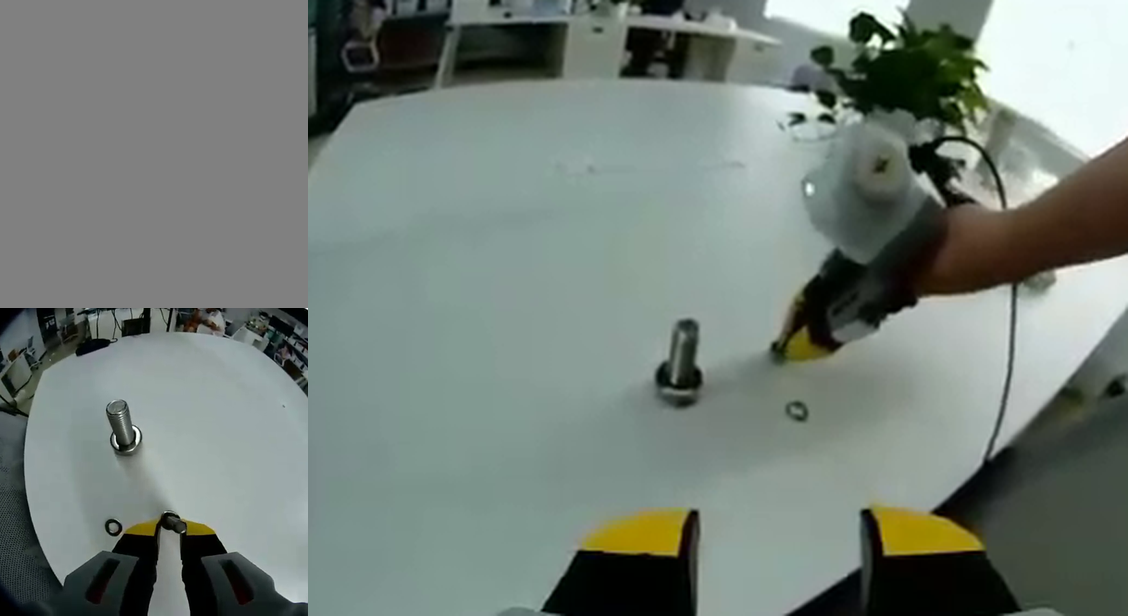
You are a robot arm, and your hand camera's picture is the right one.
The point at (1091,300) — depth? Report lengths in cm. roughly 66.9 centimetres
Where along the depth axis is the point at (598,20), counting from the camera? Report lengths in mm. roughly 2488 millimetres
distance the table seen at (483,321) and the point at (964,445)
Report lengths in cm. roughly 44.0 centimetres
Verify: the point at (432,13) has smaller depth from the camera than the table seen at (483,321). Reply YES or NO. NO
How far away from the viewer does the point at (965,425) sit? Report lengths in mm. roughly 376 millimetres
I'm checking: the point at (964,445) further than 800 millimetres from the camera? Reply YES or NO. NO
